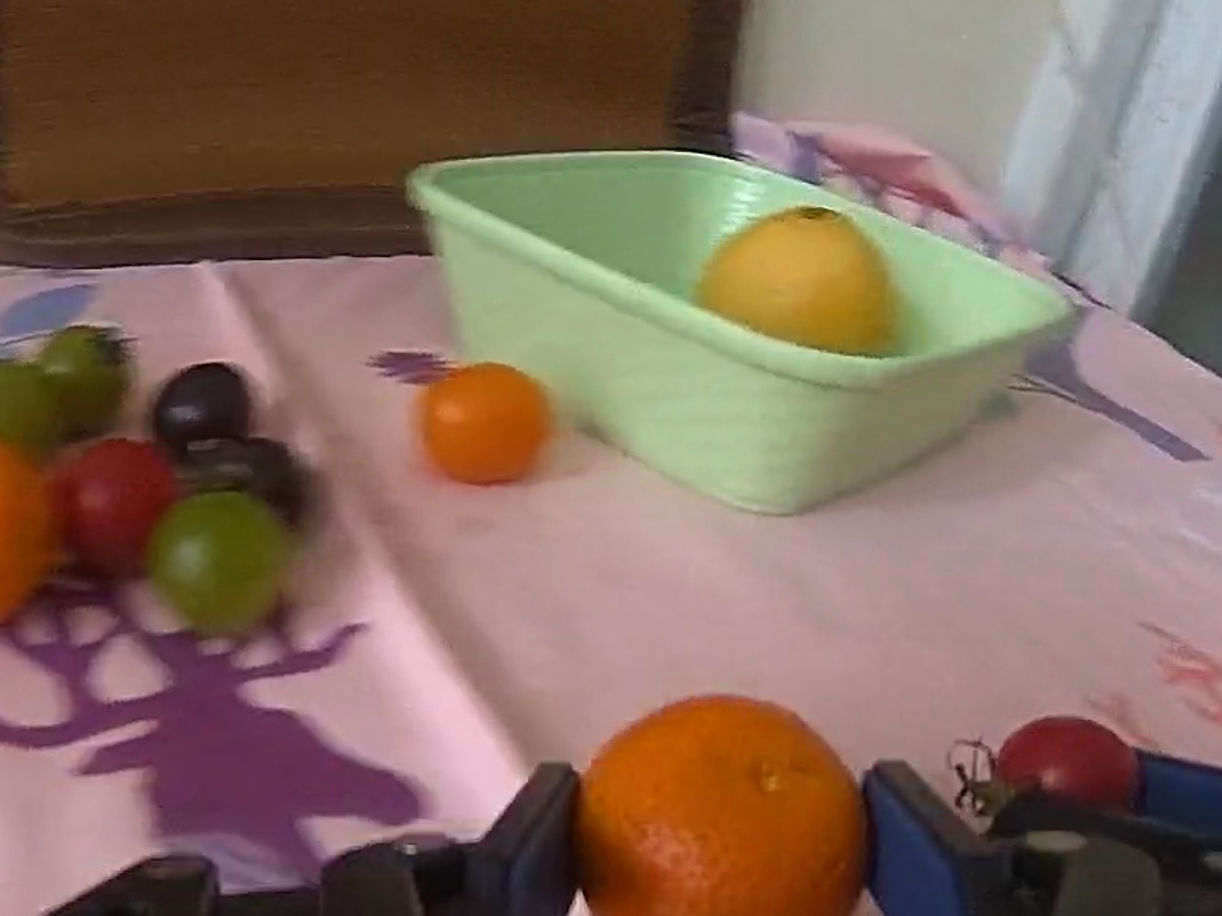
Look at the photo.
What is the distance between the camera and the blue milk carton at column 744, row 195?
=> not visible
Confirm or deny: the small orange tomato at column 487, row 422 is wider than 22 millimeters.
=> yes
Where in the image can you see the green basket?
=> column 804, row 407
